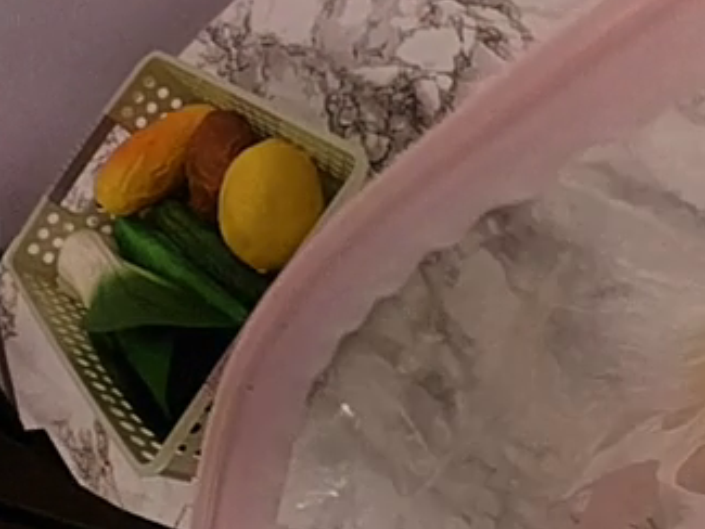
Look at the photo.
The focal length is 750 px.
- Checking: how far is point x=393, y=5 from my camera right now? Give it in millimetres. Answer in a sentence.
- Point x=393, y=5 sits 568 millimetres from the camera.
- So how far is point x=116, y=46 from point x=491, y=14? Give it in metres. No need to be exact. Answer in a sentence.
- As the crow flies, point x=116, y=46 to point x=491, y=14 is 0.43 metres.
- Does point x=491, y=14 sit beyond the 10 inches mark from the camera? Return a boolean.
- true
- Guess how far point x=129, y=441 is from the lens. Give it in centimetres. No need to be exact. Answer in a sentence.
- Point x=129, y=441 appears at a camera distance of 41 centimetres.
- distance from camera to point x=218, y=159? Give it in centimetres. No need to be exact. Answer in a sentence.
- Point x=218, y=159 is at a depth of 51 centimetres.
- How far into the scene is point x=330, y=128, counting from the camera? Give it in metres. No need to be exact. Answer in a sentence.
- Along the camera's viewing axis, point x=330, y=128 is 0.54 metres out.
